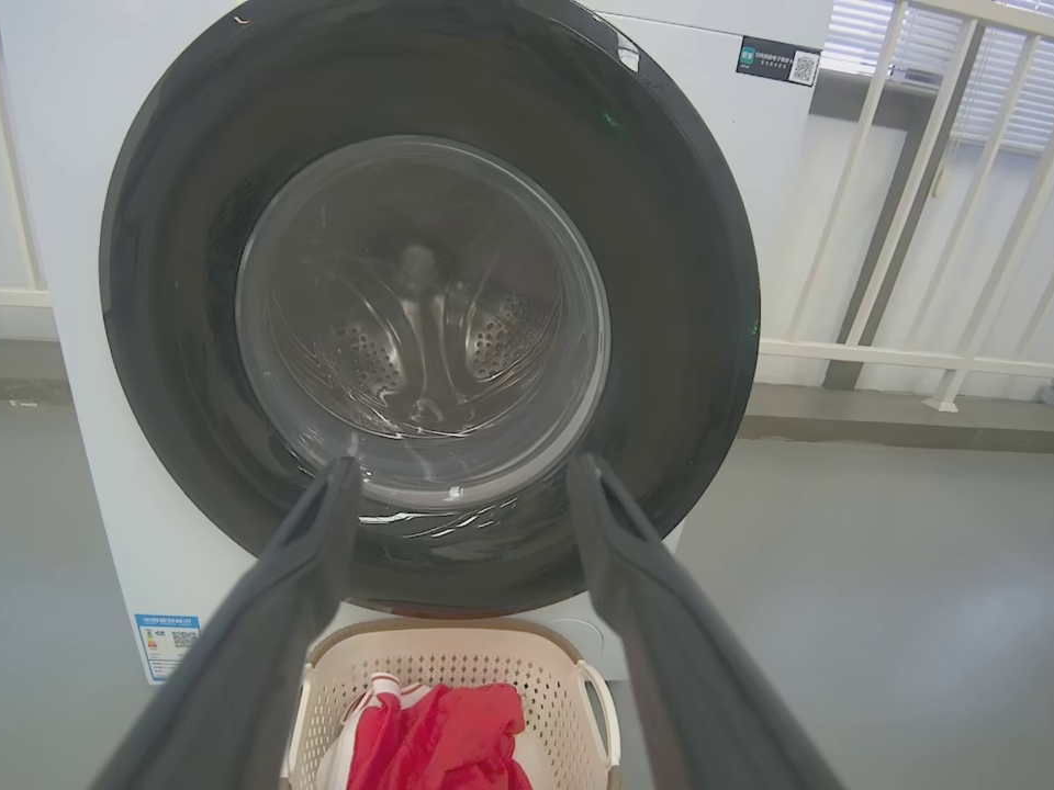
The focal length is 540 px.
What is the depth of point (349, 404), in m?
0.523
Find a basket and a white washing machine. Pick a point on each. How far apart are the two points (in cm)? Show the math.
Basket: pixel (491, 651), depth ≈ 59.0 cm
White washing machine: pixel (403, 254), depth ≈ 45.4 cm
Difference in the image plane ≈ 41.4 cm
Depth difference = 59.0 - 45.4 = 13.6 cm
Straight-line distance = sqrt(difference in the image plane^2 + depth difference^2) = sqrt(41.4^2 + 13.6^2) = 43.6 cm
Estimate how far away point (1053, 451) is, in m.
1.426
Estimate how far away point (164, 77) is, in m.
0.347
